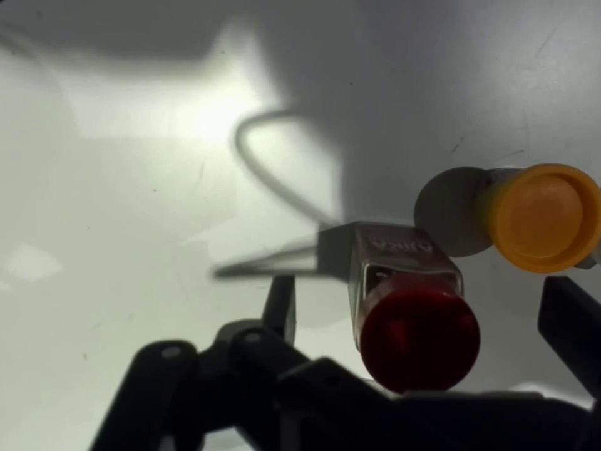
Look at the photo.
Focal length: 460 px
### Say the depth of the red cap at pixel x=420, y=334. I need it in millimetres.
168

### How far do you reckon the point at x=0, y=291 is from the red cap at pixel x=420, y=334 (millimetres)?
256

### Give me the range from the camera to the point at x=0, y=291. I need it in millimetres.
291

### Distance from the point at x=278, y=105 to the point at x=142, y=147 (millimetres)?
79

